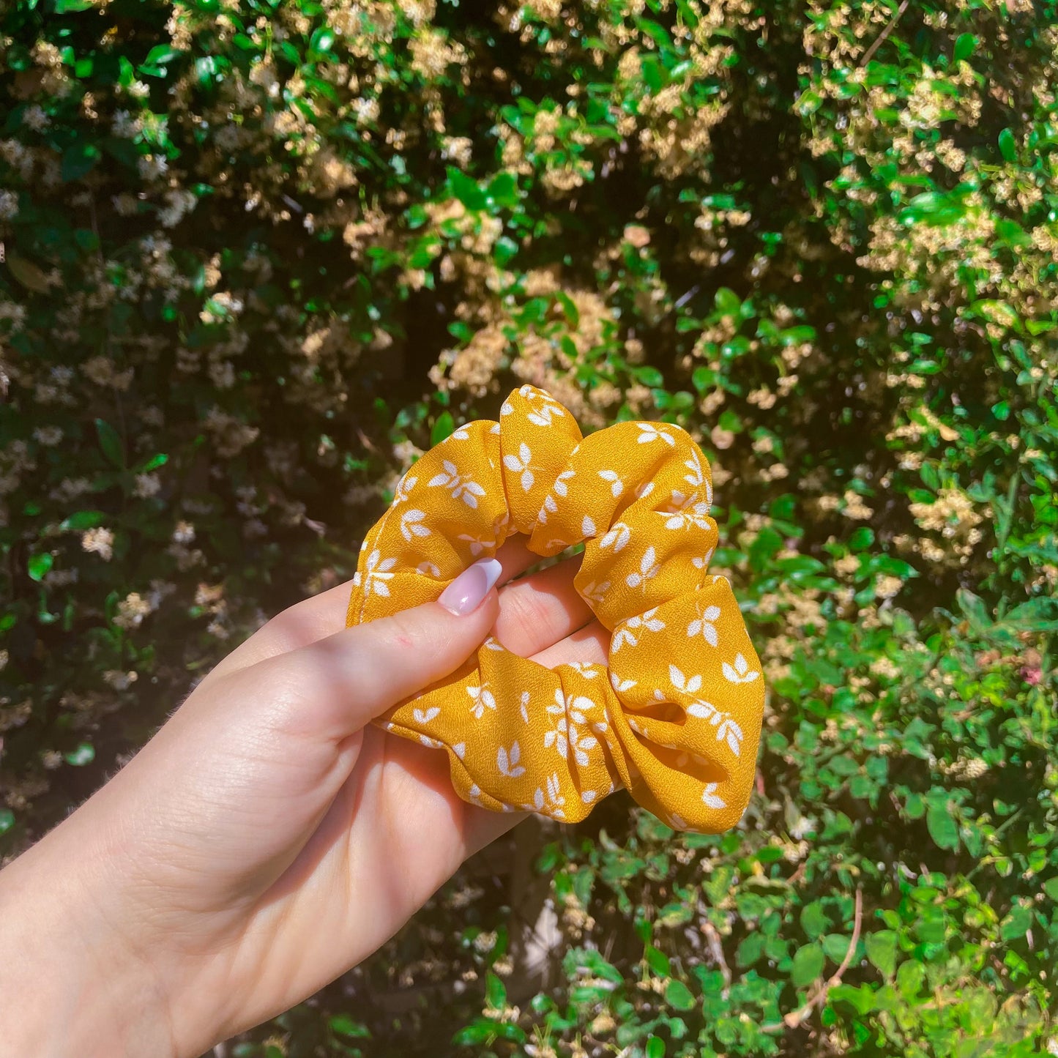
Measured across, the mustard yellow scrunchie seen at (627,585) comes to 110 mm.
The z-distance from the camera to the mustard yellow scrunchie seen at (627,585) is 222 mm.
